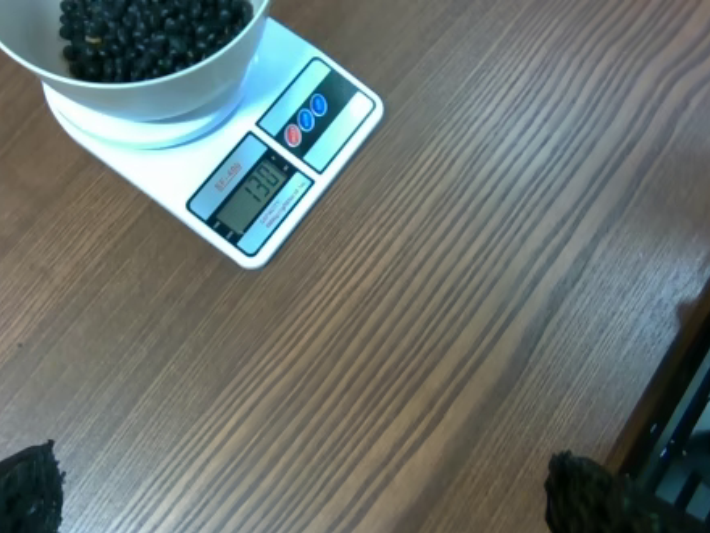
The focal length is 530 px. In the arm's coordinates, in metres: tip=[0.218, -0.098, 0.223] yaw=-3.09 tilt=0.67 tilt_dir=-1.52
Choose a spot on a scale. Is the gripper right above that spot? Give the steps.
Scale: at (238, 163)
Spot straight below the gripper: (310, 428)
Offset right in the image ≈ -0.050 m
Offset up in the image ≈ 0.165 m
Image right, in the arm's axes = (cos(yaw), sin(yaw)) = (cos(-3.09), sin(-3.09)) = (-0.999, -0.052)
Image up, in the arm's axes = (-sin(yaw), cos(yaw)) = (0.052, -0.999)
Move = offset right · image right + offset up · image up = -0.050 · (-0.999, -0.052) + 0.165 · (0.052, -0.999) = (0.059, -0.162) m
Goal = tip + move = (0.218, -0.098) + (0.059, -0.162) = (0.277, -0.260) m
Length of the move = √(0.059² + (-0.162)²) = 0.172 m
Lined up (within 0.02 m)? 0.172 ≥ 0.02, so no
